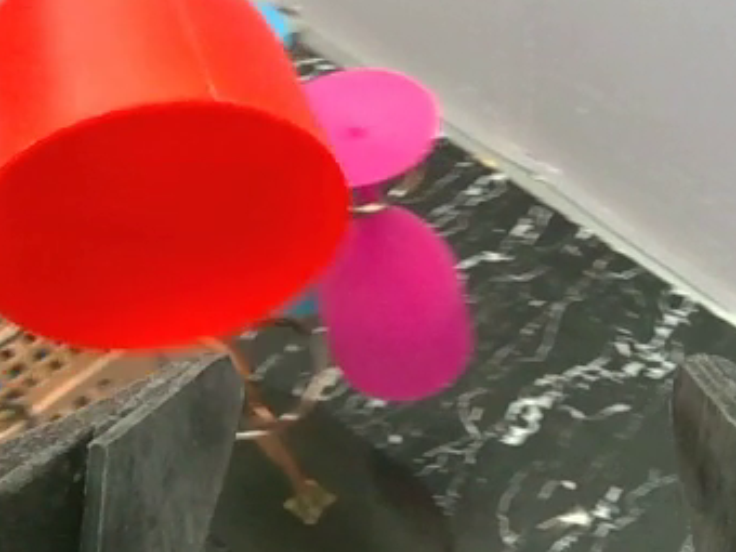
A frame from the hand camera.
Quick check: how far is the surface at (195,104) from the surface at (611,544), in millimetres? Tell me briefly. Estimated: 503 millimeters.
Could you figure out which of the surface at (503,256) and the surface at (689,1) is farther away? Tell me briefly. My answer is the surface at (503,256).
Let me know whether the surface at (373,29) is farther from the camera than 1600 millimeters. No.
